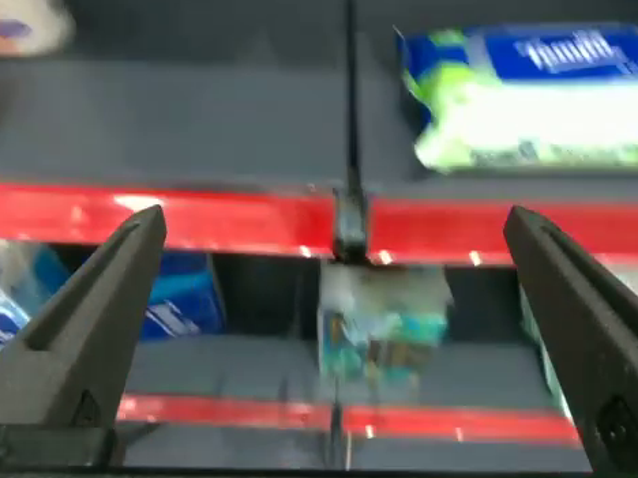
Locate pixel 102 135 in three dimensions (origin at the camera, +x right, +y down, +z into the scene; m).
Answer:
(-0.151, -0.073, 0.303)

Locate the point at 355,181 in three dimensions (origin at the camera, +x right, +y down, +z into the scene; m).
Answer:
(0.023, -0.036, 0.283)

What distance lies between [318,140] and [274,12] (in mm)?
202

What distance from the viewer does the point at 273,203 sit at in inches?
10.59

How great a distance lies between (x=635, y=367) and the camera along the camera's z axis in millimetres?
76

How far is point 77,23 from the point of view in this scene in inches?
15.98

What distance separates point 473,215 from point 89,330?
9.51 inches

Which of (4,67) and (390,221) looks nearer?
(390,221)

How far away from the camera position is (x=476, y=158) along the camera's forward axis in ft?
0.896

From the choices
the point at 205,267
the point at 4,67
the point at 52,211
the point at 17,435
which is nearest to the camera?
the point at 17,435

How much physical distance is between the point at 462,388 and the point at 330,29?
19.98 inches

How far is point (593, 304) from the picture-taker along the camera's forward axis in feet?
0.294

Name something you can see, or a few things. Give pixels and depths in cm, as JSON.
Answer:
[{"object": "shelf divider post", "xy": [349, 225], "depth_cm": 28.2}, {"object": "green-and-blue wipes pack", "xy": [552, 93], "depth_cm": 26.1}]

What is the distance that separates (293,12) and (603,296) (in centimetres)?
41.5

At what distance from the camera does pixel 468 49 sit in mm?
293

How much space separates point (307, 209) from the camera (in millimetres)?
270

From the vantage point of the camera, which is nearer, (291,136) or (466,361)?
(291,136)

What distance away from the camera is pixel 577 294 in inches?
3.66
